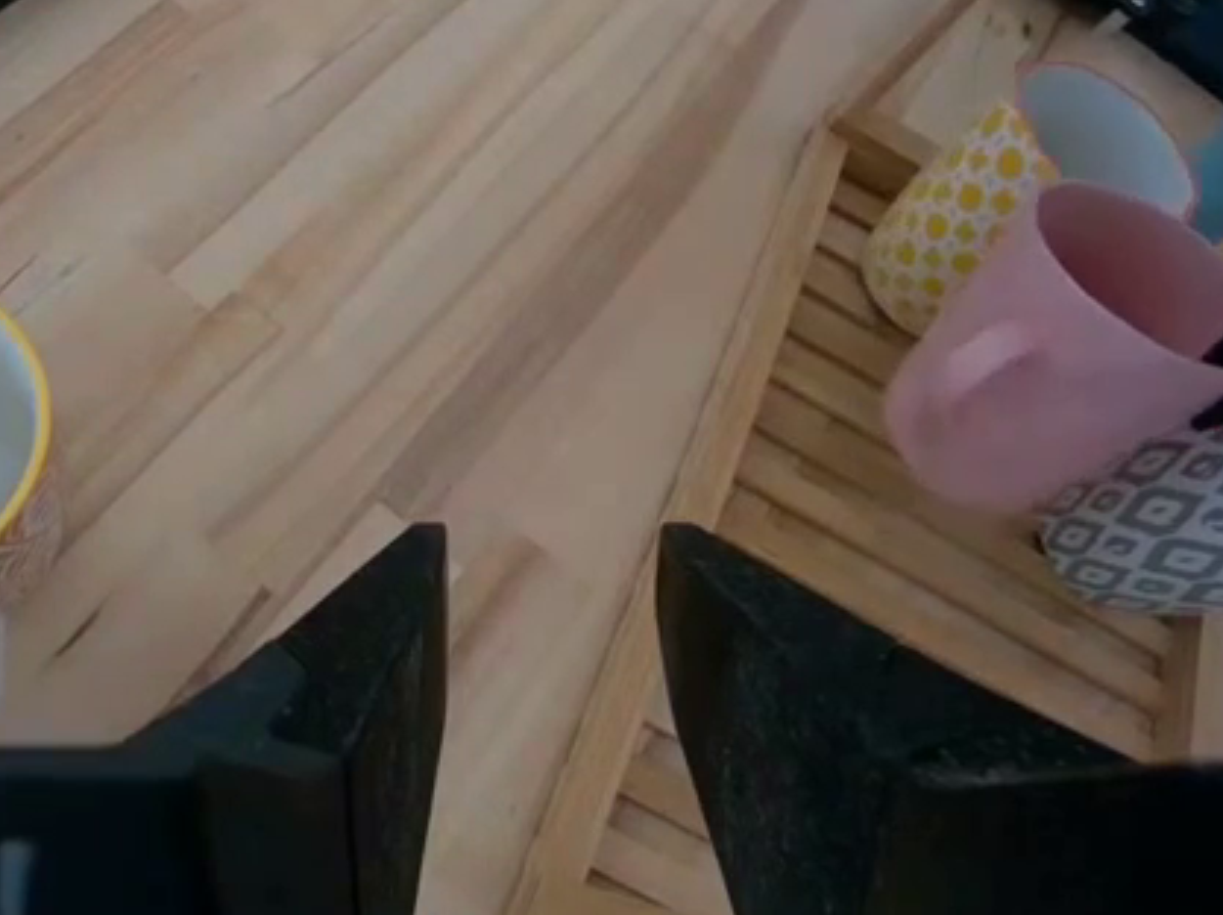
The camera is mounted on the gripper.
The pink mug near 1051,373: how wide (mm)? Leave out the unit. 77
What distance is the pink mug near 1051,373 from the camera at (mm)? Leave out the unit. 304
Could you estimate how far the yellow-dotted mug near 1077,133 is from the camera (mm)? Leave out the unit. 383
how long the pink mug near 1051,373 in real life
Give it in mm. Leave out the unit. 123
